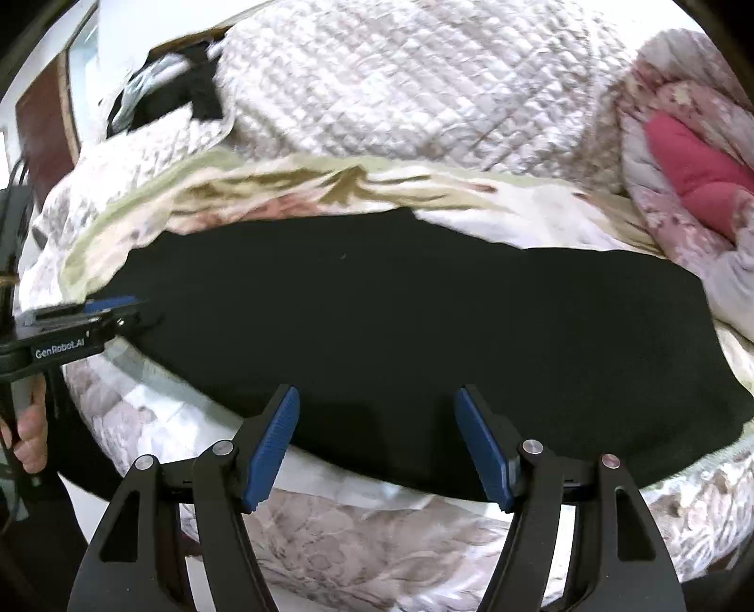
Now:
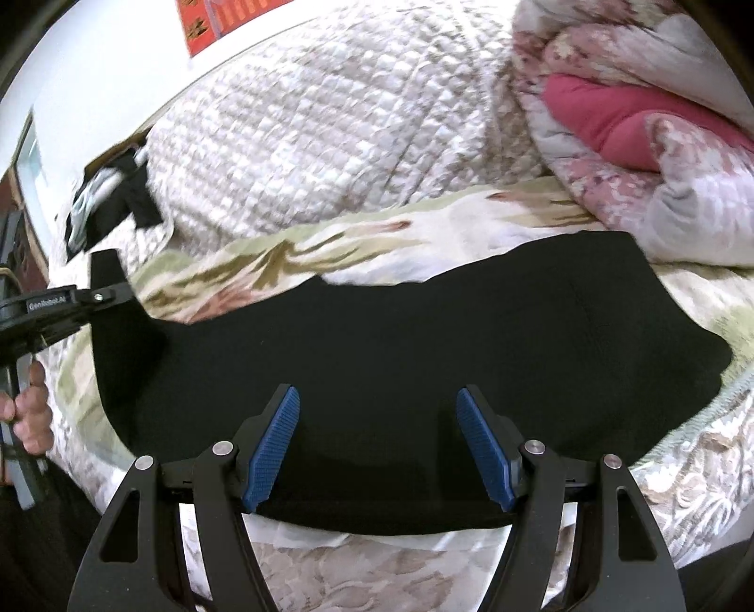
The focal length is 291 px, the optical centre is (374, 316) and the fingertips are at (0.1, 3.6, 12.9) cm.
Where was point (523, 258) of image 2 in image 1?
[611, 262]
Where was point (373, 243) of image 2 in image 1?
[462, 196]
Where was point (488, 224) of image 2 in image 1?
[578, 218]
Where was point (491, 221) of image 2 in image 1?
[580, 217]
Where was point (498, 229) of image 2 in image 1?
[587, 226]
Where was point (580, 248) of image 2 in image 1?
[658, 272]
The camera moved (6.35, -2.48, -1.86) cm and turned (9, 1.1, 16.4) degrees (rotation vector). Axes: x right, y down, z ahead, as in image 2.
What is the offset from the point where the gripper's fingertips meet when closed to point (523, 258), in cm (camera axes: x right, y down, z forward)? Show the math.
Same point in image 1: (611, 262)
Lens distortion: too large to triangulate
Estimated depth ≈ 20.6 cm
Right of the camera ≈ 11.8 cm
Down from the camera ≈ -4.6 cm
From the fingertips = (right, down, depth) - fingertips = (11.8, -4.6, 20.6) - (0.1, 3.6, 12.9) = (11.7, -8.2, 7.7) cm
Between the fingers? no
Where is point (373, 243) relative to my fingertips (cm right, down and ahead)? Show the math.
Same point in image 1: (462, 196)
Lens distortion: too large to triangulate
Estimated depth ≈ 35.4 cm
Right of the camera = (x - centre x) × depth / focal length = (373 - 374) × 35.4 / 291 = -0.1 cm
Down from the camera = (y - centre y) × depth / focal length = (243 - 316) × 35.4 / 291 = -8.9 cm
From the fingertips = (right, down, depth) - fingertips = (-0.1, -8.9, 35.4) - (0.1, 3.6, 12.9) = (-0.2, -12.5, 22.5) cm
Between the fingers? no
